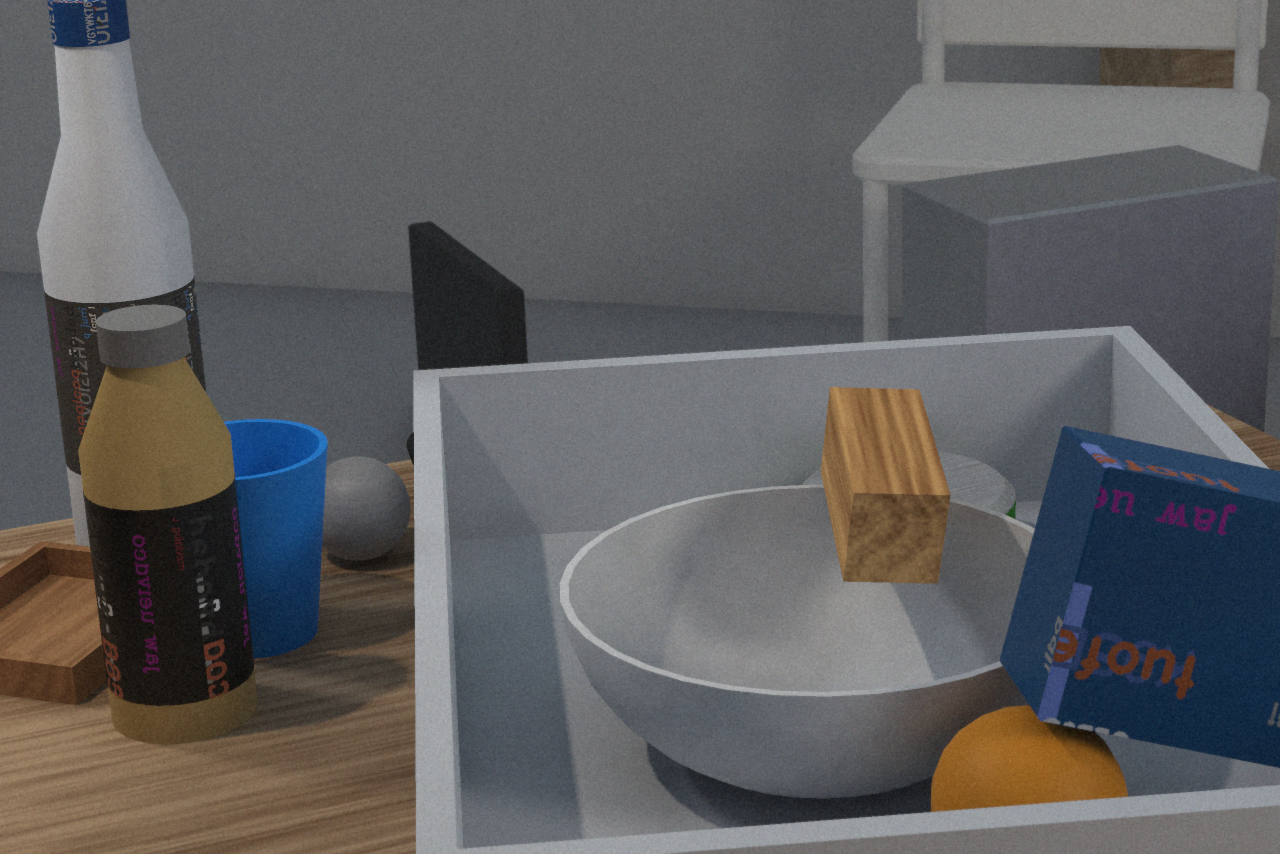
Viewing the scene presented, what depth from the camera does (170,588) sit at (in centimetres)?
80.0

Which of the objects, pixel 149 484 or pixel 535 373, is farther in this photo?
pixel 535 373

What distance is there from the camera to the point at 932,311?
2344 millimetres

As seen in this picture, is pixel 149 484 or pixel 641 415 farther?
pixel 641 415

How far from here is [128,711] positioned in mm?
821

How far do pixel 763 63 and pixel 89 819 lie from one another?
9.258 ft

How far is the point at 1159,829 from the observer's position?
60.3 centimetres

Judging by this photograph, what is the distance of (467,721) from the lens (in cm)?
82.2

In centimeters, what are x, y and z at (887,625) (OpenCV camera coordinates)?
(8.9, 7.1, 84.4)

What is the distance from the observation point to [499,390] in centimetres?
95.7

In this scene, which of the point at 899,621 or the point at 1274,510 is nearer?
the point at 1274,510

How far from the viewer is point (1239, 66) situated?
9.259 feet

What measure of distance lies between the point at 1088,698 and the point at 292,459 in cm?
36.2

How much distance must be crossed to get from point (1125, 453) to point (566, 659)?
26.6 cm

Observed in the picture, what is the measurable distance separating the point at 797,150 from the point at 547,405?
260.4 cm

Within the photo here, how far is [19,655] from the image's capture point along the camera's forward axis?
0.858 metres

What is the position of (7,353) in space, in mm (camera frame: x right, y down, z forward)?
(-957, -111, 3552)

